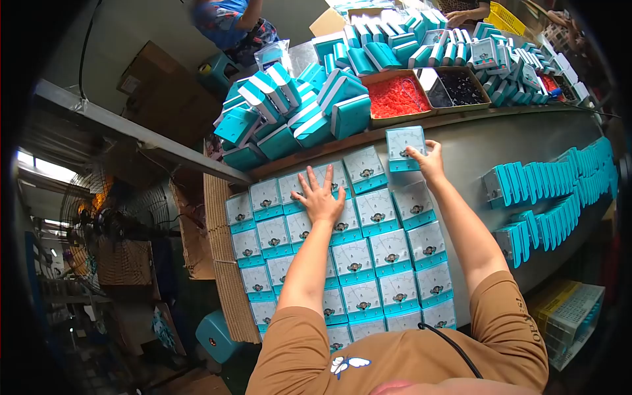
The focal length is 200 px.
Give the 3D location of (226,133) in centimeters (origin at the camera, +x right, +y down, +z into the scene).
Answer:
(-28.5, -20.6, 51.9)

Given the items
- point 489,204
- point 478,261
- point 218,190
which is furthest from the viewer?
point 218,190

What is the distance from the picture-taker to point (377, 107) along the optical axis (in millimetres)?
561

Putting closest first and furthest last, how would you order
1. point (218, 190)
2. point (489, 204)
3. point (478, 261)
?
point (478, 261) → point (489, 204) → point (218, 190)

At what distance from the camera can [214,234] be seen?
666 mm

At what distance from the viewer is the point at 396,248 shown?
0.507 metres

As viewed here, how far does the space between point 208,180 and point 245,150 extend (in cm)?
27.9

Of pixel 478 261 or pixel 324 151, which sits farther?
pixel 324 151

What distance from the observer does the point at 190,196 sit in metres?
1.709

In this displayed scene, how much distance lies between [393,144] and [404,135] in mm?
40

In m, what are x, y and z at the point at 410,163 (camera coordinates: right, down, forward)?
(0.219, -0.102, 0.471)

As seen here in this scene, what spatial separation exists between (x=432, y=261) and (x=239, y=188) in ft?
2.183

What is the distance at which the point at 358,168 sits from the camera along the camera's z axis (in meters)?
0.558

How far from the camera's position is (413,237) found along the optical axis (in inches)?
19.78

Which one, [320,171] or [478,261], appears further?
[320,171]

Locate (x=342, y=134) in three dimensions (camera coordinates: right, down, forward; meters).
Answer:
(0.051, -0.192, 0.538)

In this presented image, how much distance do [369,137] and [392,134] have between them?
0.319 feet

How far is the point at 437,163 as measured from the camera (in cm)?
40.8

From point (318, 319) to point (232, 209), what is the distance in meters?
0.485

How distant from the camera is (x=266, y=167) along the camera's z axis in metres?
0.612

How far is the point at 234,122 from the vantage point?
52.3 cm

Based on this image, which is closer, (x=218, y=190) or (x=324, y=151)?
(x=324, y=151)

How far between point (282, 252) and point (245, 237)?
0.436ft
